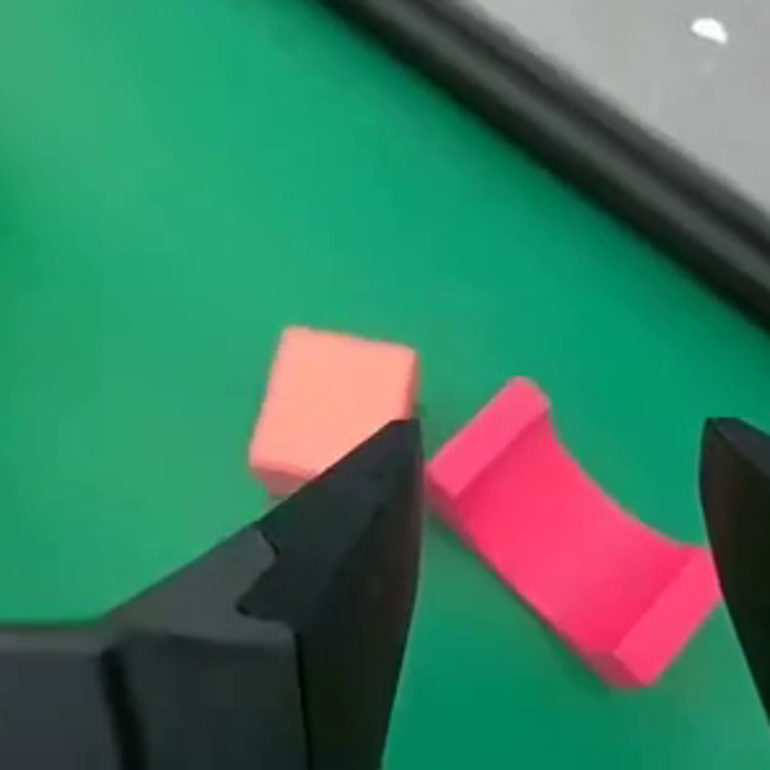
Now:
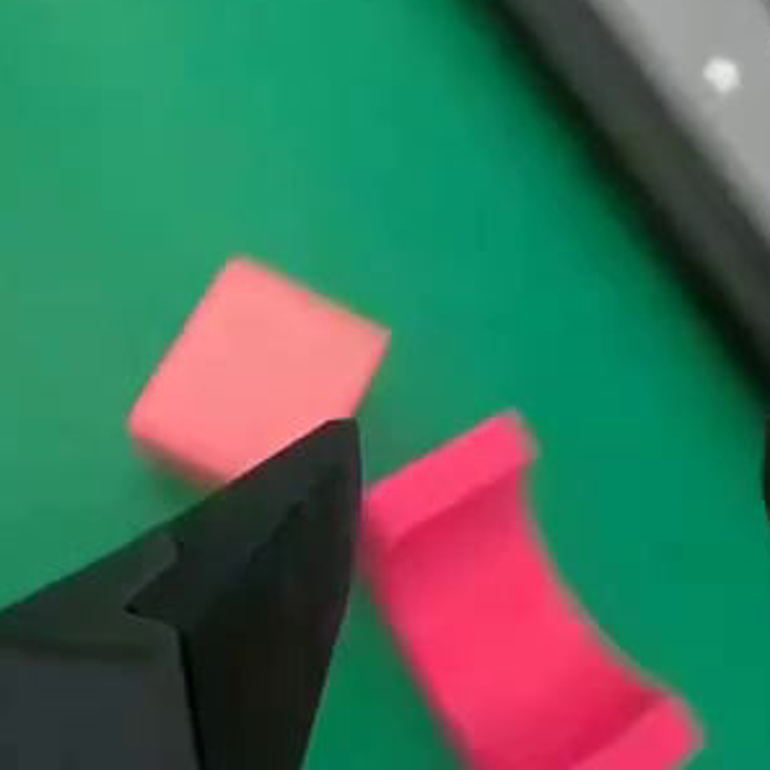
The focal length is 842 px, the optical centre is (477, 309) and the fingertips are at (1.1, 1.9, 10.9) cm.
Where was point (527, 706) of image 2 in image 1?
[588, 584]
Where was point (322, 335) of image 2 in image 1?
[368, 364]
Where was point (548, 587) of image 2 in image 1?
[590, 497]
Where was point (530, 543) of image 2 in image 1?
[567, 468]
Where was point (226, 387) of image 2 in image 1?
[310, 418]
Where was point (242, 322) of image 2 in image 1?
[307, 371]
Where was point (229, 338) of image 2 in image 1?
[301, 384]
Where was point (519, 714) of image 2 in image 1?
[583, 591]
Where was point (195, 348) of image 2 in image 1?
[279, 398]
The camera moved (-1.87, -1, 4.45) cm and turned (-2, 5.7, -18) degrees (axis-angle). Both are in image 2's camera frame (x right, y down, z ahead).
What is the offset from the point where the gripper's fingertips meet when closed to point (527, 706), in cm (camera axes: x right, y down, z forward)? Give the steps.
In image 1: (588, 584)
Lens distortion: small
Corrected for the turn = (588, 584) rotated by (2, -5.7, 18) degrees = (420, 559)
Parallax in y = 559 - 706 = -147 px
Pixels from centre = 559 - 309 = 250 px
Depth = (focal length × move down - pixels from centre × move ahead) / parallax = (842 × (-1) - 250 × 4.45) / (-147) = (-842 - 1112.5) / (-147) = -1954.5 / (-147) = 13.3 cm
Right of the camera = (x - centre x) × depth / focal length = (527 - 477) × 13.3 / 842 = 0.8 cm
Down from the camera = (y - centre y) × depth / focal length = (706 - 309) × 13.3 / 842 = 6.3 cm
From the fingertips = (right, down, depth) - fingertips = (0.8, 6.3, 13.3) - (1.1, 1.9, 10.9) = (-0.3, 4.4, 2.4) cm
If I closed now, would that point be between the fingertips? no
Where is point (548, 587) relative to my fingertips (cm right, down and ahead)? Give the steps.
In image 1: (590, 497)
Lens distortion: small
Corrected for the turn = (590, 497) rotated by (2, -5.7, 18) degrees = (448, 478)
Parallax in y = 478 - 587 = -109 px
Pixels from centre = 478 - 309 = 169 px
Depth = (focal length × move down - pixels from centre × move ahead) / parallax = (842 × (-1) - 169 × 4.45) / (-109) = (-842 - 752.05) / (-109) = -1594.05 / (-109) = 14.6 cm
Right of the camera = (x - centre x) × depth / focal length = (548 - 477) × 14.6 / 842 = 1.2 cm
Down from the camera = (y - centre y) × depth / focal length = (587 - 309) × 14.6 / 842 = 4.8 cm
From the fingertips = (right, down, depth) - fingertips = (1.2, 4.8, 14.6) - (1.1, 1.9, 10.9) = (0.1, 2.9, 3.7) cm
If I closed now, would that point be between the fingertips? no
